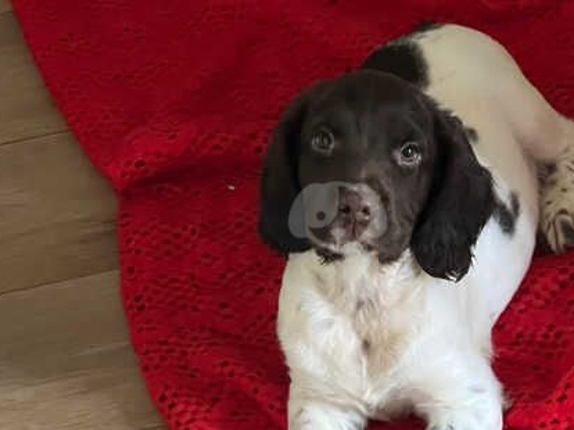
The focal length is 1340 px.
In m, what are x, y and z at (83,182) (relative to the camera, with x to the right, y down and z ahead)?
(-0.49, -0.08, 3.28)

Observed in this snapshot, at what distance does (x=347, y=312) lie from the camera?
2371 millimetres

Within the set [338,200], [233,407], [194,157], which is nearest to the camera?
[338,200]

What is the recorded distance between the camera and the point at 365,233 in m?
2.15

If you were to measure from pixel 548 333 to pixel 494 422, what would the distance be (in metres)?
0.32

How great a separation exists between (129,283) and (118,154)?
37 centimetres

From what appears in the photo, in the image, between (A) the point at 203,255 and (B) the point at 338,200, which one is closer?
(B) the point at 338,200

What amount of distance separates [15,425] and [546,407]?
3.43 ft

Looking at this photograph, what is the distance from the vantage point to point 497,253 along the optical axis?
2.59 metres

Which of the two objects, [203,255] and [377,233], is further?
[203,255]

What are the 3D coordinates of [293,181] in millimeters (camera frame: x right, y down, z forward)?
(11, -58, 2286)

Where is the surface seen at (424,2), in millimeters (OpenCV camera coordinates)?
(356, -550, 3452)

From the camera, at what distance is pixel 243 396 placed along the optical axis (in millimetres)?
2603

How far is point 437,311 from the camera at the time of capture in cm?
237

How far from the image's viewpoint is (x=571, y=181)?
291cm

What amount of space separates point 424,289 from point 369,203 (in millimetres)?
298

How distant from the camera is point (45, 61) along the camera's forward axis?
140 inches

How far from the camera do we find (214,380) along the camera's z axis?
2.65 m

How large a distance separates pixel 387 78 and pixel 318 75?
111cm

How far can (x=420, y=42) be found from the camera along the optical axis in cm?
287

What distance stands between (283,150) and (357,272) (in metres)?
0.25

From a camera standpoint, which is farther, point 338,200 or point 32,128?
point 32,128

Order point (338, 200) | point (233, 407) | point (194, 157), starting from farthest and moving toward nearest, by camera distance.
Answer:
point (194, 157) > point (233, 407) > point (338, 200)
